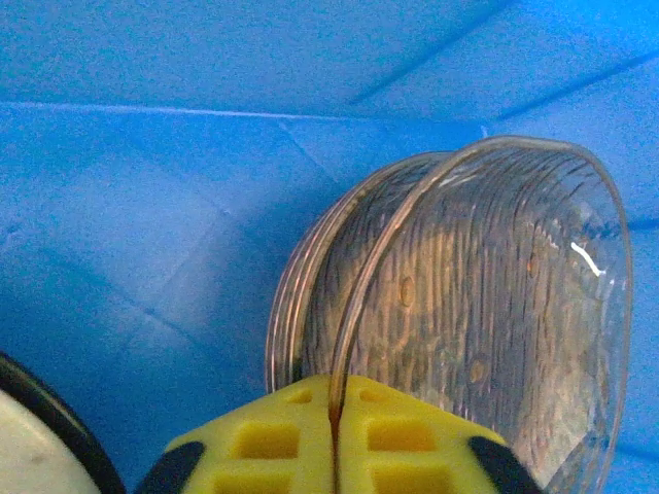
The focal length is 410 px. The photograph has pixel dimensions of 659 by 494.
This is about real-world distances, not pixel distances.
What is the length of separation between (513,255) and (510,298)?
16 mm

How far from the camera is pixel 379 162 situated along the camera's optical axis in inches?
6.10

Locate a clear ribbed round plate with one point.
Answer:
(484, 310)

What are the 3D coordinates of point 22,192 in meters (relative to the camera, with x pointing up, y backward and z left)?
(0.012, -0.091, 0.070)

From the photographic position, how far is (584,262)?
0.165m

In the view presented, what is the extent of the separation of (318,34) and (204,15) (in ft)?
0.083

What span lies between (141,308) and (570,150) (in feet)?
0.487

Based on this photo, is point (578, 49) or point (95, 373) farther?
point (578, 49)

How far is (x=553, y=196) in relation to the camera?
153 millimetres

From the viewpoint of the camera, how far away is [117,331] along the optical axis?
10.0 cm

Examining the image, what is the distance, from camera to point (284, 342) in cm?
10.0

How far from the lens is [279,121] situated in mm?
131

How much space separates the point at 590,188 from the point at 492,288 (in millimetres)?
58

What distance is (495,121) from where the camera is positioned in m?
0.190

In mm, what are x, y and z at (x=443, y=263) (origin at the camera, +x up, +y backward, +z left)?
(-6, -133, -37)

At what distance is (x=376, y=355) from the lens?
0.121 m

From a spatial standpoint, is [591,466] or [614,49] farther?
[591,466]

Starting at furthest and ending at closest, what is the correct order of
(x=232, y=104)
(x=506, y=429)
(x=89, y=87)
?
(x=506, y=429)
(x=232, y=104)
(x=89, y=87)
